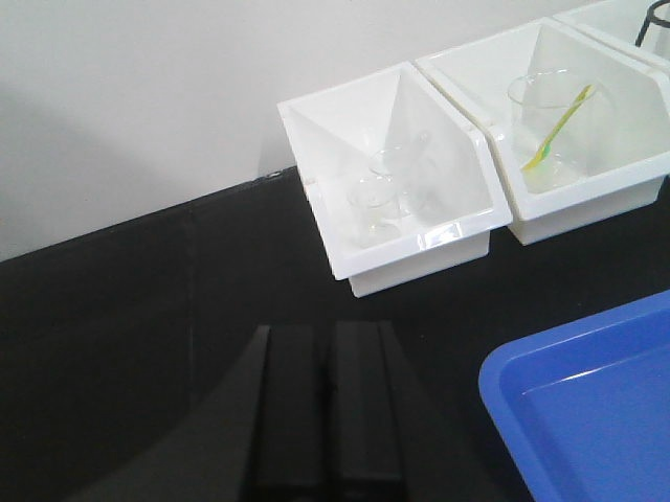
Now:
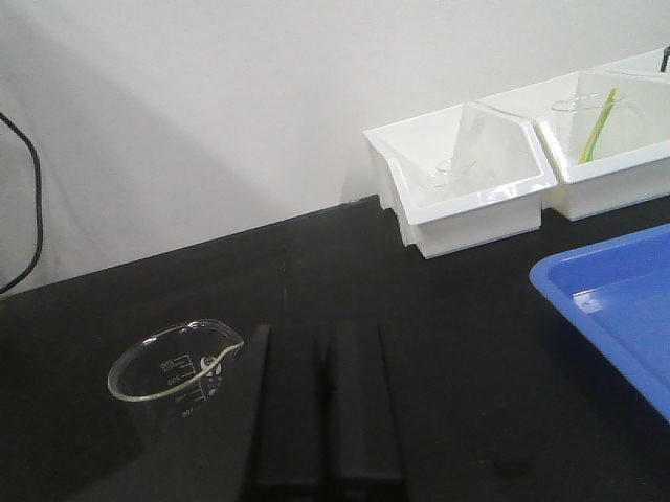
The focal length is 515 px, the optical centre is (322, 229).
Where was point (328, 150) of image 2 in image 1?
[238, 117]
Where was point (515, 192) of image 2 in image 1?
[461, 233]
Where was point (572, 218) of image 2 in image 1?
[525, 242]
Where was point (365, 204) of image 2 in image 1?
[287, 182]
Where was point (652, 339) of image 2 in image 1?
[614, 481]
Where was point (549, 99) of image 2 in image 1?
[504, 58]
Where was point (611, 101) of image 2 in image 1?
[581, 99]
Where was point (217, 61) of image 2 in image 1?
[73, 11]
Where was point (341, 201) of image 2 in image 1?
[259, 175]
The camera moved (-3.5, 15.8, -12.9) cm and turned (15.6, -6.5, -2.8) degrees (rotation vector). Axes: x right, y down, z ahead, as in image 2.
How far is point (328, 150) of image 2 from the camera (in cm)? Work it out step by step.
Match in image 1: (238, 117)
Lens distortion: small
Corrected for the turn = (238, 117) rotated by (-15.6, 6.5, 2.8) degrees = (301, 257)
Disparity in y = 257 - 150 = 107 px
Pixels from centre = 257 - 229 = 28 px
Depth = (focal length * move down - pixels from centre * move ahead) / disparity = (515 * 15.8 - 28 * (-12.9)) / 107 = (8137 - (-361.2)) / 107 = 8498.2 / 107 = 79.4 cm
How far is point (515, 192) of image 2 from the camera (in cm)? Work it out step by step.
Match in image 1: (461, 233)
Lens distortion: small
Corrected for the turn = (461, 233) rotated by (-15.6, 6.5, 2.8) degrees = (530, 389)
Disparity in y = 389 - 192 = 197 px
Pixels from centre = 389 - 229 = 160 px
Depth = (focal length * move down - pixels from centre * move ahead) / disparity = (515 * 15.8 - 160 * (-12.9)) / 197 = (8137 - (-2064)) / 197 = 10201 / 197 = 51.8 cm
